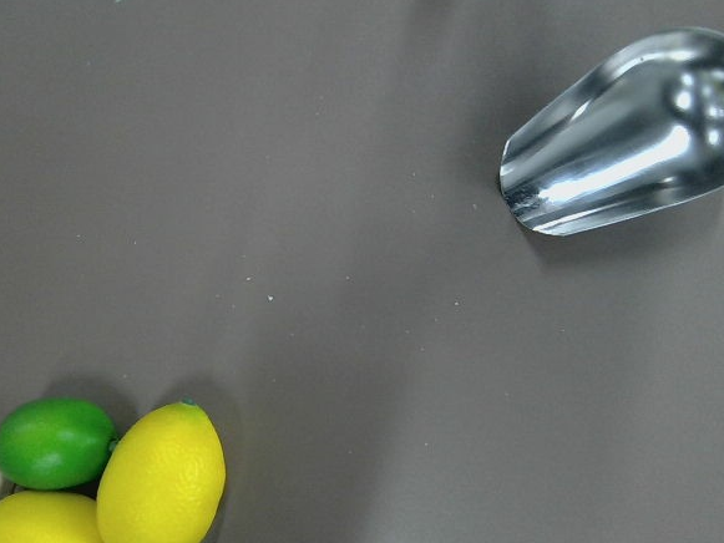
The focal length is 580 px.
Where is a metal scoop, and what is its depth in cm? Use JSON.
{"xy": [649, 133], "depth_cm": 33.7}
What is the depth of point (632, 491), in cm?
33.1
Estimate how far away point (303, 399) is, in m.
0.360
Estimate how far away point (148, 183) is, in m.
0.393
